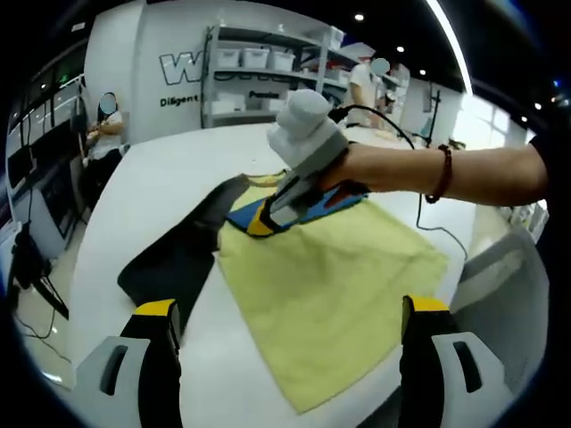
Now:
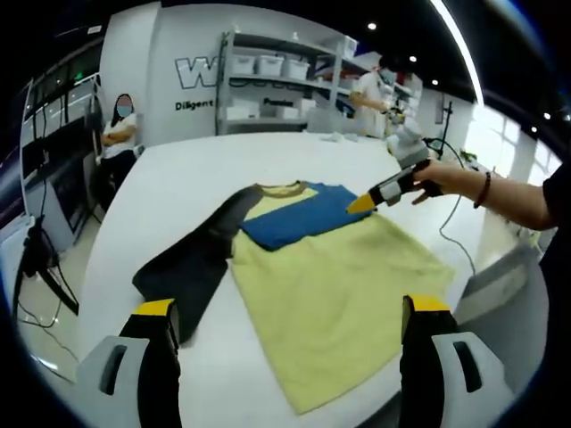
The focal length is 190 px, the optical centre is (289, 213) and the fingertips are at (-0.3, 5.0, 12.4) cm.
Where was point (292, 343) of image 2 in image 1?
[286, 338]
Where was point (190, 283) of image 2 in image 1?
[177, 278]
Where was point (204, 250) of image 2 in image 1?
[190, 243]
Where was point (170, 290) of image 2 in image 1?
[157, 286]
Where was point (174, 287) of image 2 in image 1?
[161, 283]
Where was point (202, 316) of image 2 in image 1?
[192, 312]
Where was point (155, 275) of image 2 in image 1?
[141, 271]
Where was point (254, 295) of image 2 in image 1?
[244, 288]
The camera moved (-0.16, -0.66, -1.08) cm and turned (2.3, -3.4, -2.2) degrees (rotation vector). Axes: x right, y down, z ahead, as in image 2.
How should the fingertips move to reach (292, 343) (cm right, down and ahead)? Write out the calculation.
Match in image 1: (286, 338)
Lens distortion: too large to triangulate
Depth ≈ 17.6 cm
Right of the camera ≈ 0.3 cm
Down from the camera ≈ 14.6 cm
Offset = (right, down, depth) − fingertips = (0.3, 14.6, 17.6) − (-0.3, 5.0, 12.4) = (0.6, 9.6, 5.2) cm
Would closing now pinch that exact spot? no
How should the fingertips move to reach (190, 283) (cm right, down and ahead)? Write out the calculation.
Match in image 1: (177, 278)
Lens distortion: too large to triangulate
Depth ≈ 21.3 cm
Right of the camera ≈ -13.0 cm
Down from the camera ≈ 9.2 cm
Offset = (right, down, depth) − fingertips = (-13.0, 9.2, 21.3) − (-0.3, 5.0, 12.4) = (-12.7, 4.2, 8.9) cm
Would closing now pinch that exact spot? no
